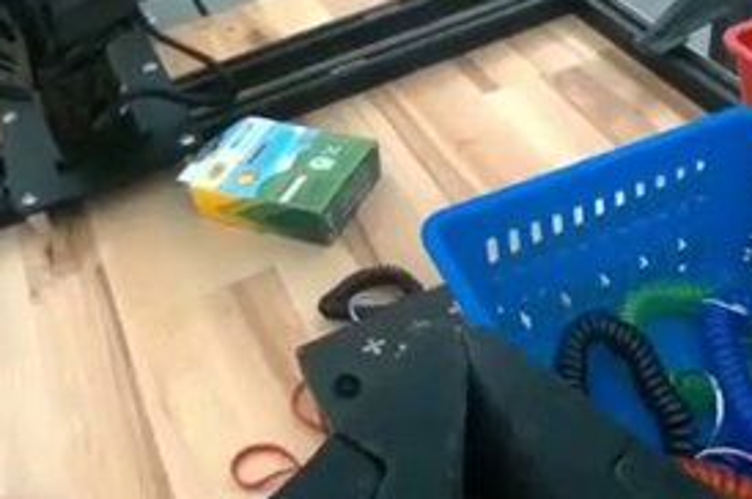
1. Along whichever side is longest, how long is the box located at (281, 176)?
roughly 11.3 centimetres
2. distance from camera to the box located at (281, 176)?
roughly 54.1 centimetres
